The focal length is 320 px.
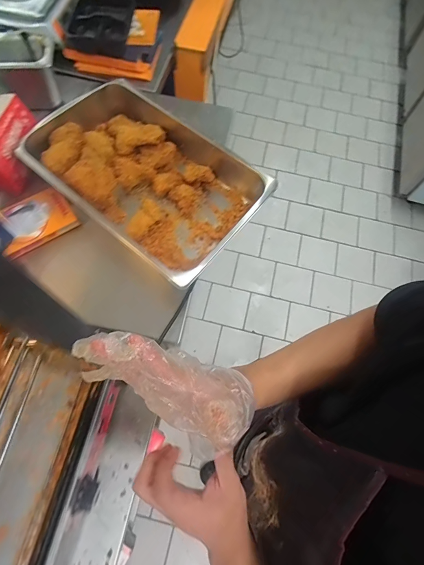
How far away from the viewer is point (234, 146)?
5.938 feet

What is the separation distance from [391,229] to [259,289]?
76.6cm

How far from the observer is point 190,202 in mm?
742

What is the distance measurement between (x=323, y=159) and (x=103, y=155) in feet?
4.698

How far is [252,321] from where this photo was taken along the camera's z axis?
148.4 centimetres

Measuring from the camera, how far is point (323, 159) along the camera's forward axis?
5.964 feet

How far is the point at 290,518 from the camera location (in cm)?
33.9

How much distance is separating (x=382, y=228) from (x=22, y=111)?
1.600 m

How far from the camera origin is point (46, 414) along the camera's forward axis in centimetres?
46.6

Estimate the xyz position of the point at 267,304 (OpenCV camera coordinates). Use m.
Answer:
(0.264, 0.104, 1.519)

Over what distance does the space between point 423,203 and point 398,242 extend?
219 mm

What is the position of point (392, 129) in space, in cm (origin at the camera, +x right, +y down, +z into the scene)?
(106.9, -90.9, 188.7)

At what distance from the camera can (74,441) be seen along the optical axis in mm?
457

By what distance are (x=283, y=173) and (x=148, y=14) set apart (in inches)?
41.30

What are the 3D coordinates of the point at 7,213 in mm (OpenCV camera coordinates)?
(-459, -155, 713)

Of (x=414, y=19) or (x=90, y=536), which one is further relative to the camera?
(x=414, y=19)

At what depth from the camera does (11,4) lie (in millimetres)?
824

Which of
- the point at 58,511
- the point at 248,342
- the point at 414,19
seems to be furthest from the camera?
the point at 414,19

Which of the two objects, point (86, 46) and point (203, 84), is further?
point (203, 84)

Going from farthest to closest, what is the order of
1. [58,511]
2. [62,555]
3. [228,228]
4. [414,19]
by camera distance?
1. [414,19]
2. [228,228]
3. [62,555]
4. [58,511]

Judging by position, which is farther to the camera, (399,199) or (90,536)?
(399,199)

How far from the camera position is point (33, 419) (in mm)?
466

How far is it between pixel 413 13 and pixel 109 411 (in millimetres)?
2747
